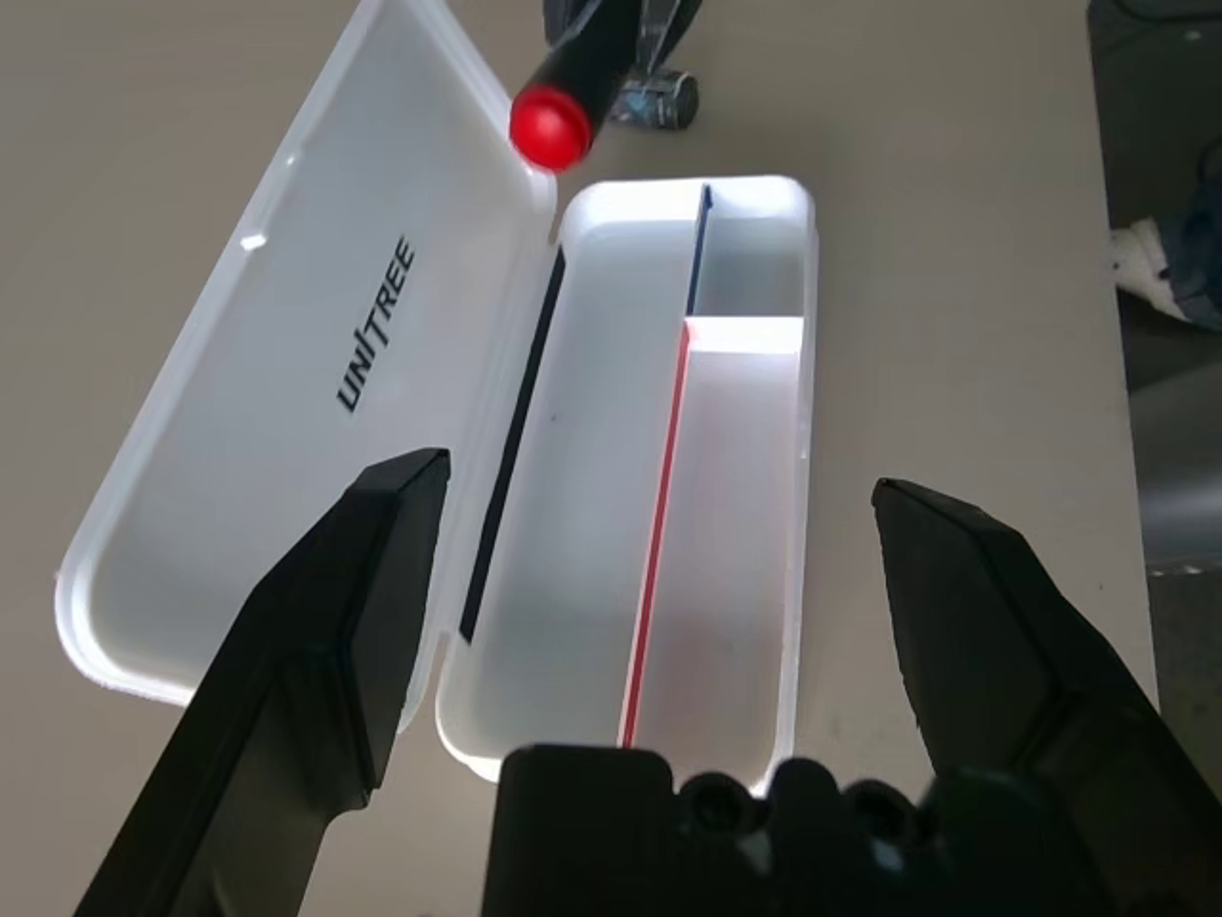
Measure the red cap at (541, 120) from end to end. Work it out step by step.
Actual size: about 2.0 cm
Edge pixels: (517, 96), (581, 160)
Size in the image = sqrt((581 - 517)^2 + (160 - 96)^2) = 91 px
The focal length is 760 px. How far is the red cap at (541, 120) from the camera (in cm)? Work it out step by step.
Distance from the camera = focal length * actual size / size in the image = 760 * 2.0 / 91 = 16.7 cm
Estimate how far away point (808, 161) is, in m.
0.28
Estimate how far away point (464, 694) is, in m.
0.20
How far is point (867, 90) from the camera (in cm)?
29.2
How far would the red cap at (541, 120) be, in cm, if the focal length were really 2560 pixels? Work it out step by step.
Distance from the camera = focal length * actual size / size in the image = 2560 * 2.0 / 91 = 56.3 cm
